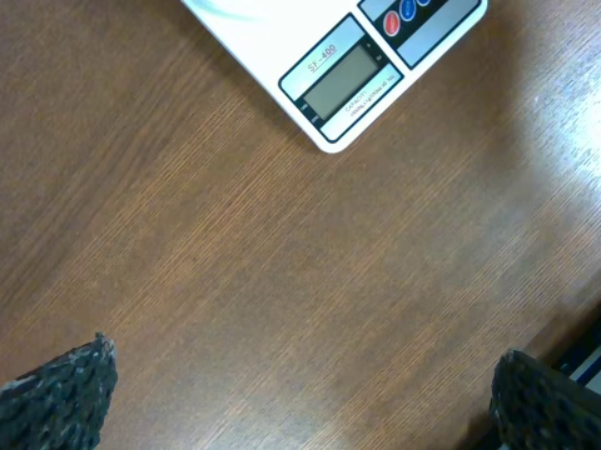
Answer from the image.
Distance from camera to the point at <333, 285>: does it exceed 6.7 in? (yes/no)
yes
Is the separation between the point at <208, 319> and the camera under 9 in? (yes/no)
no
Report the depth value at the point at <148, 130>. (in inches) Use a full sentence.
From the viewpoint of this photo, the point at <148, 130> is 11.5 in away.
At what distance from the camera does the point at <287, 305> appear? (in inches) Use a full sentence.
The distance between the lens and the point at <287, 305> is 11.8 in.
